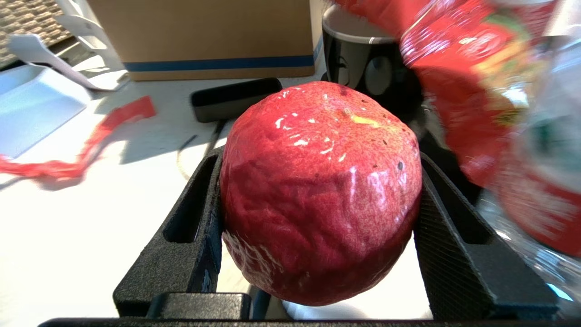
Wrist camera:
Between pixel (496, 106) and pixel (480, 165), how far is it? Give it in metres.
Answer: 0.042 metres
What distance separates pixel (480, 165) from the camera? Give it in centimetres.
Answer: 20.7 centimetres
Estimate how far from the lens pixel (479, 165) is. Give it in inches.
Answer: 8.2 inches
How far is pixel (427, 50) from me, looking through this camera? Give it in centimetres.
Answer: 20.6 centimetres
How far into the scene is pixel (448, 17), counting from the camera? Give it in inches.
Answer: 8.2 inches
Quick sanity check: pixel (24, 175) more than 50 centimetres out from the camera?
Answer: Nope
